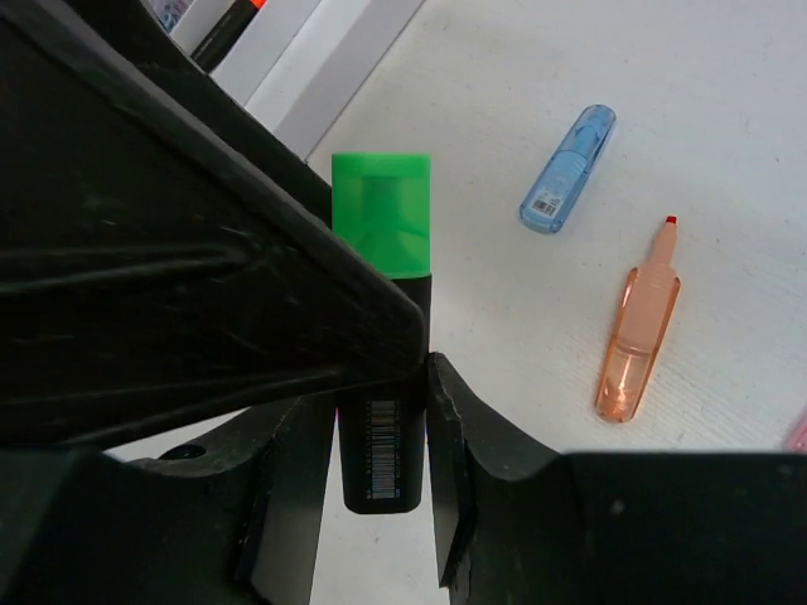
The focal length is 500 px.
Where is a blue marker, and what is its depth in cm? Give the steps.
Position in the image: (547, 204)
Edge pixels: (532, 229), (606, 107)
Apparent size = sqrt((606 - 532)^2 + (229 - 107)^2) = 143 px
Actual size ≈ 8.7 cm
Depth = focal length * actual size / apparent size = 500 * 8.7 / 143 = 30.4 cm
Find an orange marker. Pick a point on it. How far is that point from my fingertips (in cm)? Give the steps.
Where the fingertips would meet: at (382, 365), depth ≈ 14.9 cm
Orange marker: at (653, 284), depth ≈ 26.3 cm
Forward = object depth - fingertip depth = 26.3 - 14.9 = 11.4 cm
Right of the fingertips ≈ 14.0 cm
Down from the fingertips ≈ -3.0 cm
Straight-line distance = sqrt(forward^2 + right^2 + down^2) = sqrt(11.4^2 + 14.0^2 + (-3.0)^2) = 18.3 cm
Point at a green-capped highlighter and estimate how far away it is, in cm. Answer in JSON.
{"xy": [380, 188], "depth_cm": 12.4}
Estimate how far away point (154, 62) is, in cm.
12.4
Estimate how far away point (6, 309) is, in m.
0.07
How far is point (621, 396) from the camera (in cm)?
25.9
